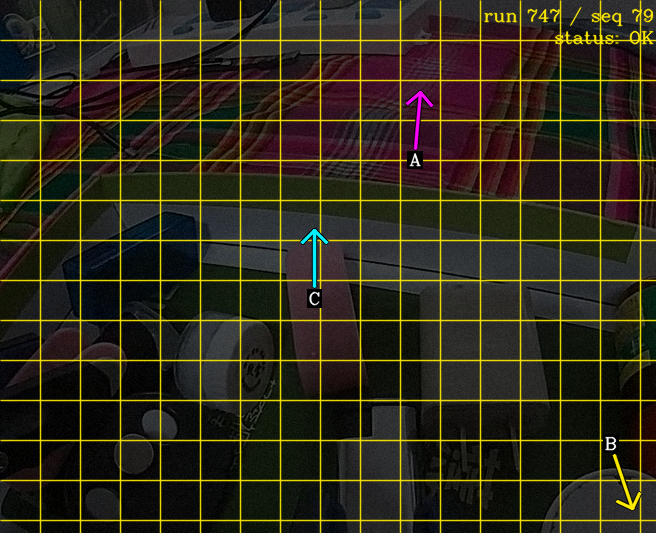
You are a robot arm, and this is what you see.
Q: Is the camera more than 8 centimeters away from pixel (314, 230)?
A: Yes
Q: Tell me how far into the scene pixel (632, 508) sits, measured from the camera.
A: Around 8.0 centimeters
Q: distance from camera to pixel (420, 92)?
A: Around 29.8 centimeters
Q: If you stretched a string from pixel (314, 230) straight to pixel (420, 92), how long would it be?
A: Around 15.8 centimeters
